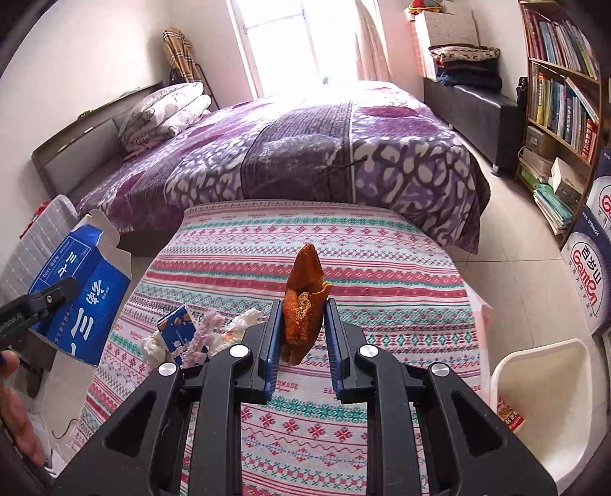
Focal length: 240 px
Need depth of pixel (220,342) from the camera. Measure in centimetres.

26.9 centimeters

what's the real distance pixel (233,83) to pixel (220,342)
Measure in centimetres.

278.7 centimeters

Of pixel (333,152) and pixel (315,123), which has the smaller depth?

Pixel (333,152)

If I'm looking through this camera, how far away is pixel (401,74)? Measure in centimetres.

170.7 centimeters

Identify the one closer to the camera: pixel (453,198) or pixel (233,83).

Pixel (453,198)

